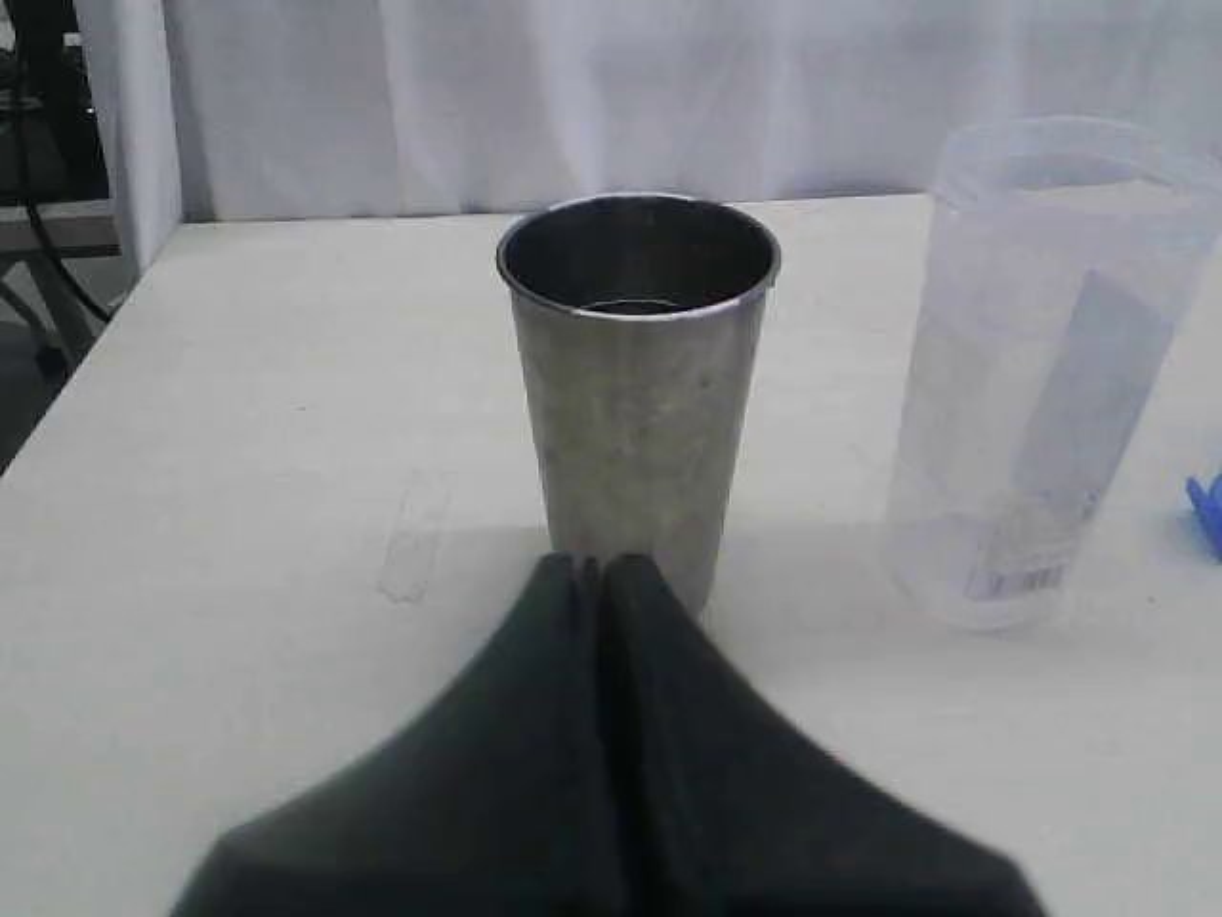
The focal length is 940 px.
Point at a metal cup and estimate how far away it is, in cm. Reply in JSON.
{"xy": [640, 383], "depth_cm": 27.3}
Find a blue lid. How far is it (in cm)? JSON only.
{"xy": [1207, 512], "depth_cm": 39.6}
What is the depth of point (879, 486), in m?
0.42
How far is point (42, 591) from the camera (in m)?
0.37
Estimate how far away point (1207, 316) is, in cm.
53.9
